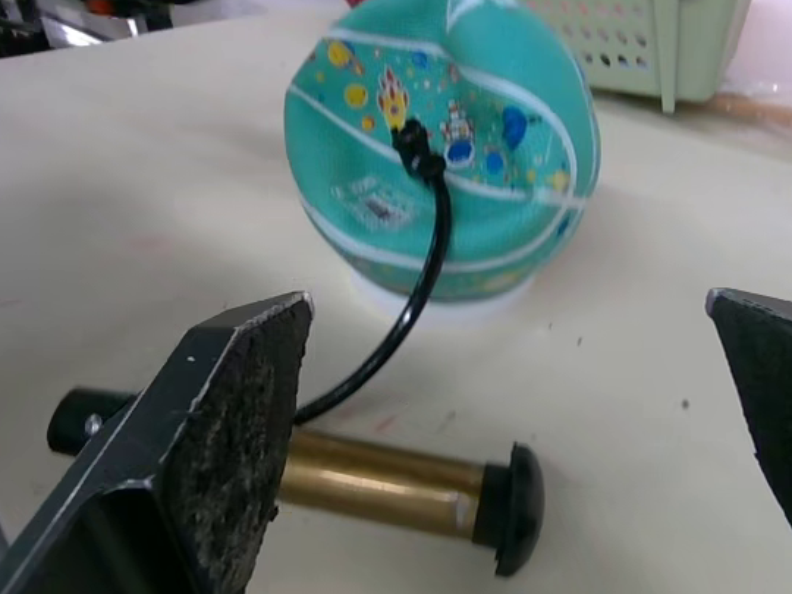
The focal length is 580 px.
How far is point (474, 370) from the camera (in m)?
0.297
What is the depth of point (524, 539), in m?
0.197
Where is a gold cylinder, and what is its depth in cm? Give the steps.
Location: (370, 481)
Endpoints: (374, 520), (389, 448)
Size in pixels = sqrt((389 - 374)^2 + (520 - 448)^2) = 74 px
Physical size ≈ 2.6 cm
Distance from the camera = focal length * physical size / size in pixels = 580 * 2.6 / 74 = 20.4 cm
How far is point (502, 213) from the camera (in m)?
0.260
